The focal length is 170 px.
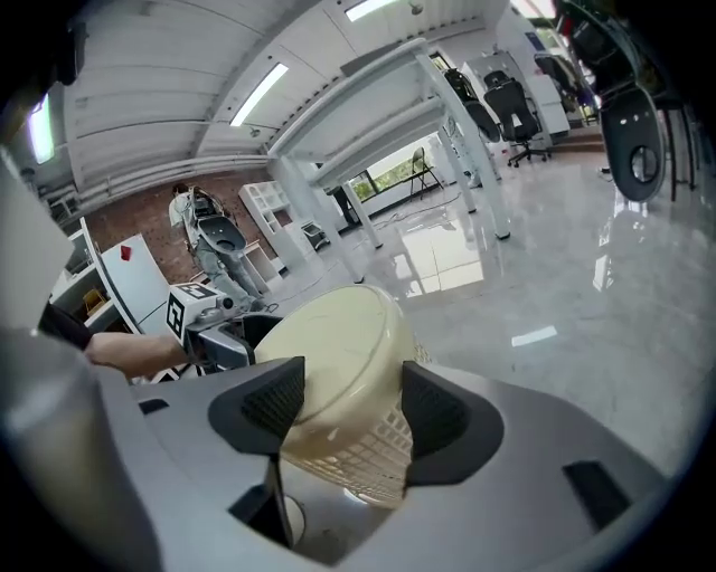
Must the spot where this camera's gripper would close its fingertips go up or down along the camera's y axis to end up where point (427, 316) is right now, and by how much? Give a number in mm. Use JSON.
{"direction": "down", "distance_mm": 49}

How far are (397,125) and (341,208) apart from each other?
3050mm

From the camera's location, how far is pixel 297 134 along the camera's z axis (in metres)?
0.563

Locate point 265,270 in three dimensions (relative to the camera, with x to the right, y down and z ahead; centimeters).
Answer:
(-152.0, -16.3, 271.6)

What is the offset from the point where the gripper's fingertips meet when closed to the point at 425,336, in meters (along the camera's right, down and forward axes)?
(0.186, 0.089, 0.287)

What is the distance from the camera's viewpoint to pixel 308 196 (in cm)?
74.3

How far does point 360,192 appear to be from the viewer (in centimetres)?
367.7

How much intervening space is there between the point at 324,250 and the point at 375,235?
1728 mm

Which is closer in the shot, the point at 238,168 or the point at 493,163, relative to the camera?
the point at 493,163

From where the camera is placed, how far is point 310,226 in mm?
3513

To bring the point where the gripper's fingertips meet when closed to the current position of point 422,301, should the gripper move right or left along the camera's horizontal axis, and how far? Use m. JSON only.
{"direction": "right", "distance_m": 0.223}

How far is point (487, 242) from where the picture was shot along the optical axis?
57.1 cm

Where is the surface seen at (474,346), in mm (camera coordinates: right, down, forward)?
(252, 139, 296)

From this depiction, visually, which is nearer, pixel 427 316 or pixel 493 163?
pixel 427 316

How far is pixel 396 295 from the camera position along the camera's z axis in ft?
2.031

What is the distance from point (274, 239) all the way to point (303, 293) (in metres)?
2.473

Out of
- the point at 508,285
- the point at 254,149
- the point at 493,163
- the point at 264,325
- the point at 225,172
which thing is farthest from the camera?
the point at 254,149

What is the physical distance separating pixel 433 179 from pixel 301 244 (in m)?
2.897

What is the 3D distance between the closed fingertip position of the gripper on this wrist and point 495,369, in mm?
314

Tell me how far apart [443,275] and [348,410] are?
0.598 metres

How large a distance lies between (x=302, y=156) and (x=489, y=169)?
2.863 ft

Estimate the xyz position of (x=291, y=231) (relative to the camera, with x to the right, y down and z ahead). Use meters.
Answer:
(-1.210, -0.940, 3.092)

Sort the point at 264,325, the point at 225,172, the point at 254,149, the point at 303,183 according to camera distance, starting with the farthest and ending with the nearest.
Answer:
the point at 254,149, the point at 225,172, the point at 303,183, the point at 264,325

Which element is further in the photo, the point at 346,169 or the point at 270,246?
the point at 270,246

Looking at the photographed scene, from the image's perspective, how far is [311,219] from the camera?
3636 millimetres

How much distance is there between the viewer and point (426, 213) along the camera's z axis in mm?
1476

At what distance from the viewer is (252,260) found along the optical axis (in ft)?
8.618
